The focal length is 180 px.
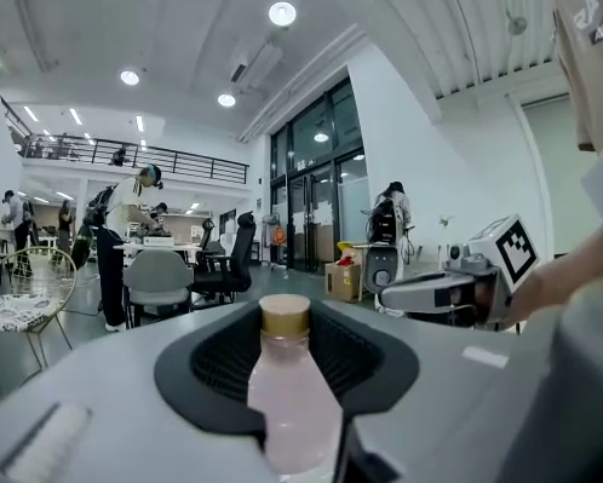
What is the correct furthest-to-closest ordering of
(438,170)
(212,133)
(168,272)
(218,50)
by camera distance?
(212,133) → (218,50) → (438,170) → (168,272)

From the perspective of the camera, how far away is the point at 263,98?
4619mm

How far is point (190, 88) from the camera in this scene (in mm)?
3648

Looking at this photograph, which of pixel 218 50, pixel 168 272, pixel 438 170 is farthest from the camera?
pixel 218 50

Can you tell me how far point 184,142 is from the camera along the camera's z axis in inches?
182.60

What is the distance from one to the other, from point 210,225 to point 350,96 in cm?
413.3

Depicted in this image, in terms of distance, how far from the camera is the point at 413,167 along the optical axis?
2.287 m

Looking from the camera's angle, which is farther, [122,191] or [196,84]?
[196,84]

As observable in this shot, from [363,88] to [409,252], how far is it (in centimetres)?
302.6

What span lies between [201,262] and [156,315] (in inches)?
35.28

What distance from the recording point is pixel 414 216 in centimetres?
233.9

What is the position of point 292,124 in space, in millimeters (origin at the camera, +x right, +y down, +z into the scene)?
(-241, -3629, 4937)

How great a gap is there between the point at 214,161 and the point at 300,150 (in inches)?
115.48

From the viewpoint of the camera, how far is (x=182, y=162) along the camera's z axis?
4548mm

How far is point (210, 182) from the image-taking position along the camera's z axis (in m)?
4.995

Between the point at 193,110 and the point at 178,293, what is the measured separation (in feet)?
20.193

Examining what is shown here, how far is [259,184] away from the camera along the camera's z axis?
550.1cm

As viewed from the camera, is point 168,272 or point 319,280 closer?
point 168,272

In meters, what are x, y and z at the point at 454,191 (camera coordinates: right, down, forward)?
(1.975, -0.566, 1.929)

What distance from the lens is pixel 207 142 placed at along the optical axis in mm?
5123

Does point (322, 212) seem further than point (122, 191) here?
Yes

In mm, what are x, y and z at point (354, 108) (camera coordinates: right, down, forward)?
(1244, -2943, 3390)

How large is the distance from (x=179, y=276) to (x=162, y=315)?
2.932ft
